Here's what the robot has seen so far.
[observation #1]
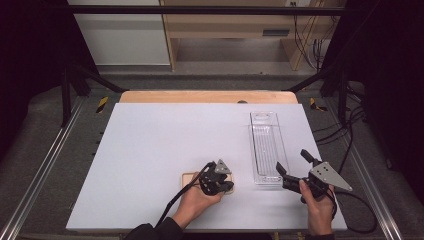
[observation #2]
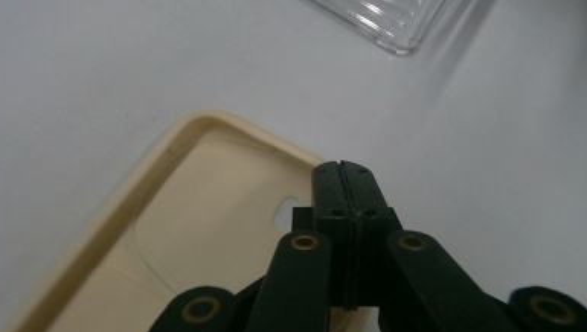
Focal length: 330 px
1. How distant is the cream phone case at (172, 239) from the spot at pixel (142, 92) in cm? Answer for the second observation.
Roughly 6.1 centimetres.
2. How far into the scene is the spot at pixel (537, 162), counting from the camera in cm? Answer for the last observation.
Roughly 13.0 centimetres.
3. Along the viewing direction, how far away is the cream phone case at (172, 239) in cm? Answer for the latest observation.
Roughly 9.6 centimetres.
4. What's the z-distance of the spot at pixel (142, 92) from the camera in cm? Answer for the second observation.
Roughly 12.6 centimetres.
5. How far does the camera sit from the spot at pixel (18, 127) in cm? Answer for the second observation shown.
Roughly 11.5 centimetres.
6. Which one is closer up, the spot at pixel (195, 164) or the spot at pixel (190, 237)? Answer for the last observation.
The spot at pixel (190, 237).
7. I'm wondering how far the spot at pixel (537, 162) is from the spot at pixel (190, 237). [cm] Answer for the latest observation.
Roughly 13.5 centimetres.
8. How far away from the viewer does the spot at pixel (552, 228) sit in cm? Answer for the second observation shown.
Roughly 11.9 centimetres.
